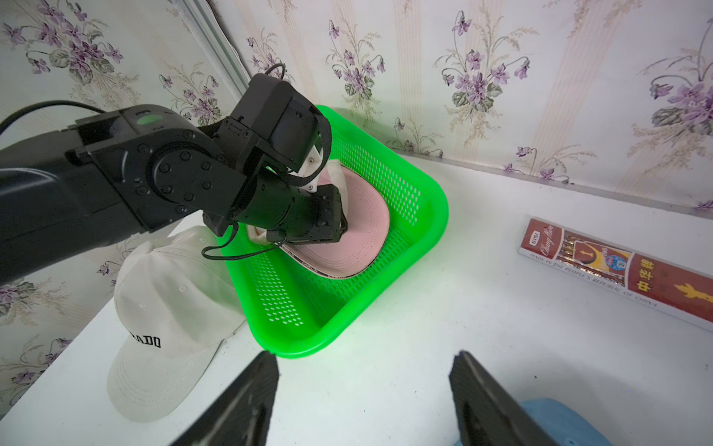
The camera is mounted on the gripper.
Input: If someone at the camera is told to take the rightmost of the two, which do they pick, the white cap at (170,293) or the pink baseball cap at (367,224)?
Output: the pink baseball cap
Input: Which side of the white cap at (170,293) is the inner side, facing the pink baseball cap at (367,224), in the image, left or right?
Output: right
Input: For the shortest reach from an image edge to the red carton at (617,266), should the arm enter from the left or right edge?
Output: right
